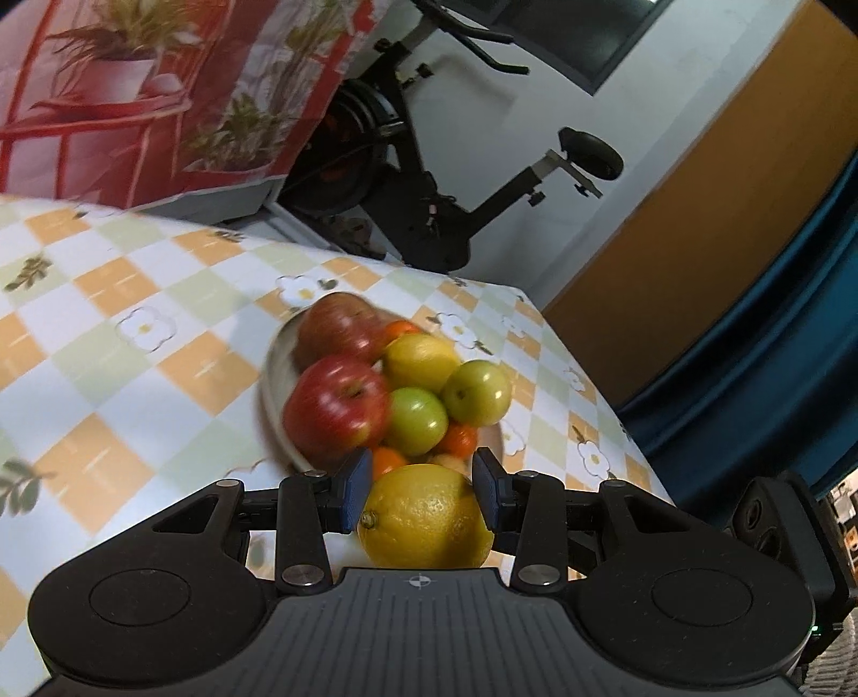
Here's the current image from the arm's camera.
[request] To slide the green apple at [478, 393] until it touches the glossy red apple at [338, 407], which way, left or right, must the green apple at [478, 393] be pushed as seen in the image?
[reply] Left
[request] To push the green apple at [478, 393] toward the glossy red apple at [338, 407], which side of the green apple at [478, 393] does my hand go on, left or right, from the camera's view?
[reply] Right
